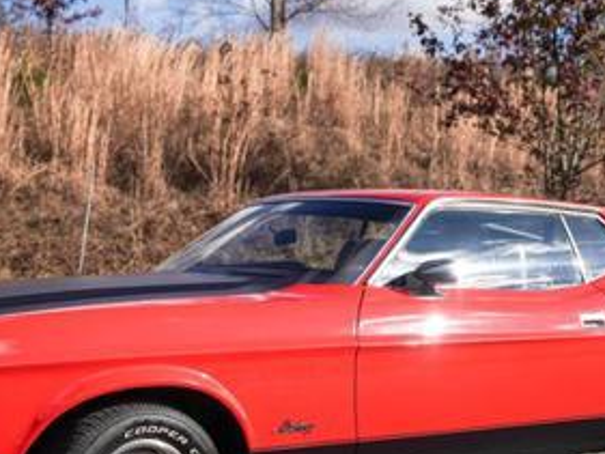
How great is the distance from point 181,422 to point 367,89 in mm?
11951

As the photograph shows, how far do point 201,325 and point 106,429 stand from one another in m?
0.52

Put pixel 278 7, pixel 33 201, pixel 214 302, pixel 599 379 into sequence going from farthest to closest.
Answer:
1. pixel 278 7
2. pixel 33 201
3. pixel 599 379
4. pixel 214 302

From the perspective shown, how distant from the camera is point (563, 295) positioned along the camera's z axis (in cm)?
546

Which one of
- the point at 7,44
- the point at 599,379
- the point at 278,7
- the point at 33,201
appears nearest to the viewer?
the point at 599,379

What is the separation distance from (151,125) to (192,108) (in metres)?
0.67

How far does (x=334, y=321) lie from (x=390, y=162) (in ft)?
32.8

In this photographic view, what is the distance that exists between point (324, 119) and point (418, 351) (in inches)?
419

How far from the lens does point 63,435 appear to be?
4137 millimetres

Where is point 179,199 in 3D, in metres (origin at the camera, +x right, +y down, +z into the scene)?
(-1.28, -0.29, 13.11)

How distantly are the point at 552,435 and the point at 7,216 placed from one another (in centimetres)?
777

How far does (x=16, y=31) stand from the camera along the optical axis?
51.5 feet

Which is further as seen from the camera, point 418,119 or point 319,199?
point 418,119

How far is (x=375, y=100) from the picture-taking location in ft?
51.2

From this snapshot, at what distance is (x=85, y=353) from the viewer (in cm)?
414

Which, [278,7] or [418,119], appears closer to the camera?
[418,119]

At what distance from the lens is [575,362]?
5344 millimetres

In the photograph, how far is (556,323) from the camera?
5.31 meters

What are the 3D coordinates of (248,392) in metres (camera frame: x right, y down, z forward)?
(-0.19, 0.59, 4.45)

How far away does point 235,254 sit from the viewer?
5.44 metres

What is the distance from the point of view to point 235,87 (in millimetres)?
14809

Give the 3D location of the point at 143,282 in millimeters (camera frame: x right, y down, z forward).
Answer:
(-617, 217, 4858)

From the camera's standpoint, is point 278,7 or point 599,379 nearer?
point 599,379
